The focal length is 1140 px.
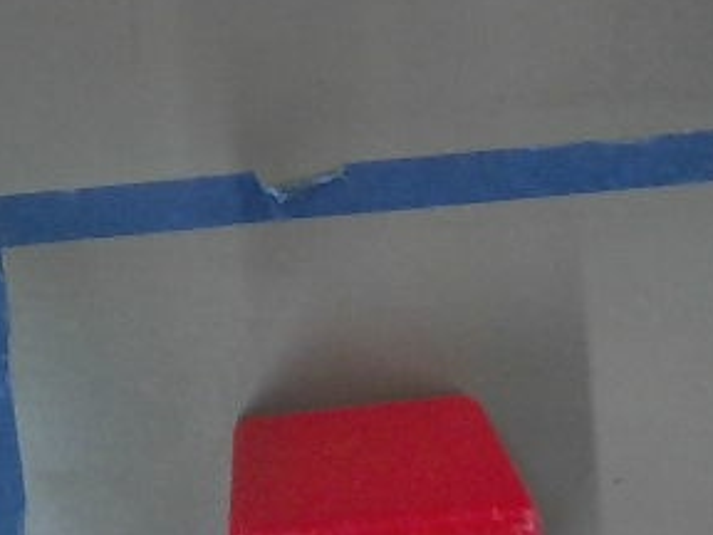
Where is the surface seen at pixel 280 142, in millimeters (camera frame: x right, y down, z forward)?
(-14, -23, 211)

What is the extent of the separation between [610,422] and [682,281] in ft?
0.102

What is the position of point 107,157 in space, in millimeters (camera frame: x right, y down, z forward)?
(-46, -20, 209)

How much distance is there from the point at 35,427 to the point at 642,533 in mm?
122

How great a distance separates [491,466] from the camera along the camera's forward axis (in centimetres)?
19.6

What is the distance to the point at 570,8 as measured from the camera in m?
0.209

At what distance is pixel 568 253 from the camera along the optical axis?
221mm

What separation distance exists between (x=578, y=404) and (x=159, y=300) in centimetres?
8.4

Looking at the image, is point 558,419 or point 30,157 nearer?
point 30,157

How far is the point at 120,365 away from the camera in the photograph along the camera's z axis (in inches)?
8.62

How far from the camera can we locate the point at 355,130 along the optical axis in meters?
0.211

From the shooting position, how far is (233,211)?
0.700 ft

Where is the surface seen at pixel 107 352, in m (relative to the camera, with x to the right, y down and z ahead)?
(-0.048, 0.016, 0.218)

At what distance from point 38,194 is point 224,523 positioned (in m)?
0.075

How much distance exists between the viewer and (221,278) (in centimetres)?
21.6

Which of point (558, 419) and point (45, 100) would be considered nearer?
point (45, 100)

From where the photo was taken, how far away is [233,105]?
8.20 inches

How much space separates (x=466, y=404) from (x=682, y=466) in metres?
0.047

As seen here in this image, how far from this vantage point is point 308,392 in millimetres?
224

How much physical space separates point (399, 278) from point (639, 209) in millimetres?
47

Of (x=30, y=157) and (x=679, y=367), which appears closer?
(x=30, y=157)
